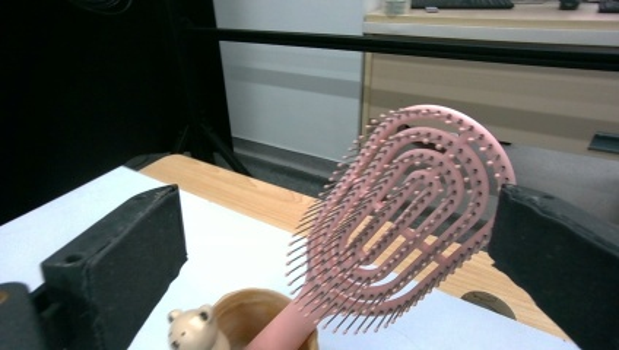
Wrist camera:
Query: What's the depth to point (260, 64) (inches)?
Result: 58.8
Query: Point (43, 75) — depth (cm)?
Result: 107.3
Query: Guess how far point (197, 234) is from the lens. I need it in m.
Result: 0.380
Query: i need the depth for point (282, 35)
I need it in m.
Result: 1.070
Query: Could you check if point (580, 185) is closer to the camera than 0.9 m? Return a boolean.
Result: False
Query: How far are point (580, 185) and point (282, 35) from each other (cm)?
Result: 152.2
